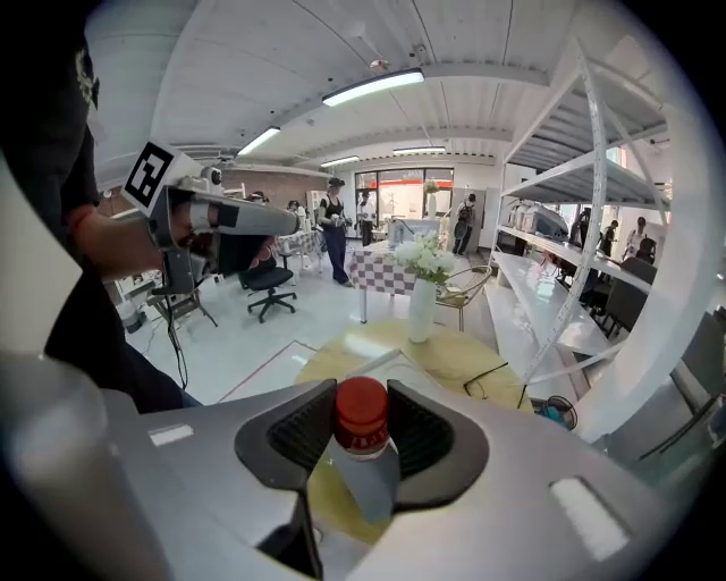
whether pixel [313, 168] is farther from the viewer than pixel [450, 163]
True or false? True
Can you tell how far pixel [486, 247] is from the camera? Roughly 4.22 m
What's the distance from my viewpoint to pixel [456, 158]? Roughly 3.70 m
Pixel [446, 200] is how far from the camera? Roughly 4.52 m
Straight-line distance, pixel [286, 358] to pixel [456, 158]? Roughly 5.96 m
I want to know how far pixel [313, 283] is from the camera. Roughly 2.75 m
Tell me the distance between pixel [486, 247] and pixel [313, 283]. Roughly 4.74 m
